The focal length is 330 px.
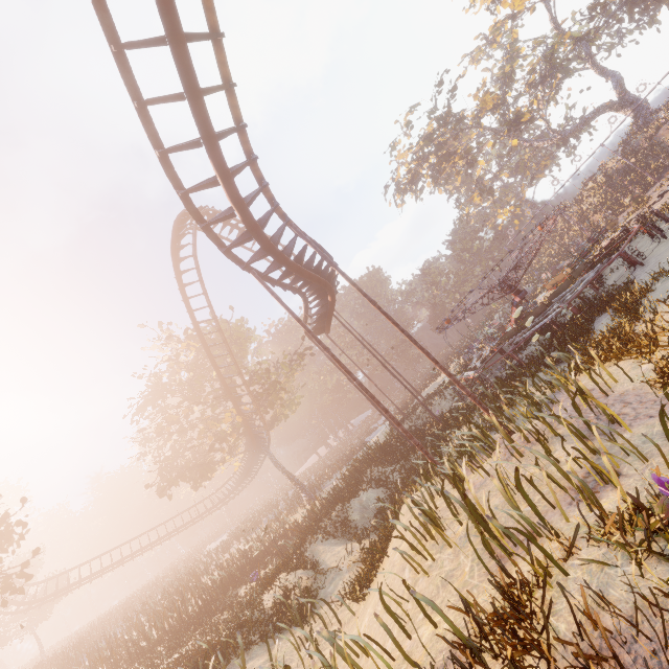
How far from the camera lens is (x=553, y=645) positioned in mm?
2754

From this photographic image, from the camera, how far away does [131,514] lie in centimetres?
7994

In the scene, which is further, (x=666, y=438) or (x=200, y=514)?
(x=200, y=514)

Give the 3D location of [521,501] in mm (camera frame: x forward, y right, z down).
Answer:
(6215, 3467, 3098)

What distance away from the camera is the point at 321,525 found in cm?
1551

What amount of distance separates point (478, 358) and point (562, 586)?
21942mm

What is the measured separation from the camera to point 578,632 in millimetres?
2926

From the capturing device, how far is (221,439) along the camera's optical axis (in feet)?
85.0

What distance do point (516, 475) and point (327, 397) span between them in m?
76.7

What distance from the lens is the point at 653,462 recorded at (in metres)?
4.61

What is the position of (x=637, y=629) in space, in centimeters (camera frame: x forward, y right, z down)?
(256, 232, 226)

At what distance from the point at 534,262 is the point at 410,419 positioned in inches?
1554

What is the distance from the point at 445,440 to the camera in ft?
50.8

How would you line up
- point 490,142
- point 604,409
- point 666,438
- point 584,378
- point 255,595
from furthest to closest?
point 490,142 → point 255,595 → point 584,378 → point 604,409 → point 666,438

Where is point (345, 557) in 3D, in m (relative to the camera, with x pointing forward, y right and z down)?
(12.38, 0.41, 8.26)

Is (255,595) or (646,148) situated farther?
(646,148)

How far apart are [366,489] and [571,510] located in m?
13.1

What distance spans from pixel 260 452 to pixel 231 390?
737 centimetres

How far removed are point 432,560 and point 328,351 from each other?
606cm

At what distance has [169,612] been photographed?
62.4ft

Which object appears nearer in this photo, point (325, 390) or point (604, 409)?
point (604, 409)

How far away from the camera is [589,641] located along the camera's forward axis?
2676mm

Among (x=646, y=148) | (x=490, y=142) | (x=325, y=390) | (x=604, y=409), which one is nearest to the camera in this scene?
(x=604, y=409)
